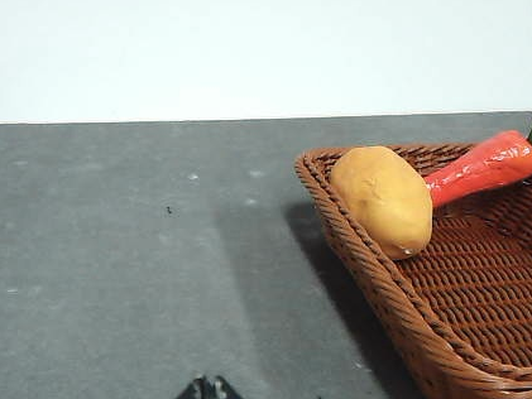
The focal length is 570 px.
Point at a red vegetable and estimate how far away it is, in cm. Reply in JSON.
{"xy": [504, 159], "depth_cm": 42.8}
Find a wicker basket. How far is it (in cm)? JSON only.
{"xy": [493, 316], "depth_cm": 35.5}
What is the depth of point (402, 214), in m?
0.37
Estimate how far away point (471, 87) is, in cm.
75.6
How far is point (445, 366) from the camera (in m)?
0.24
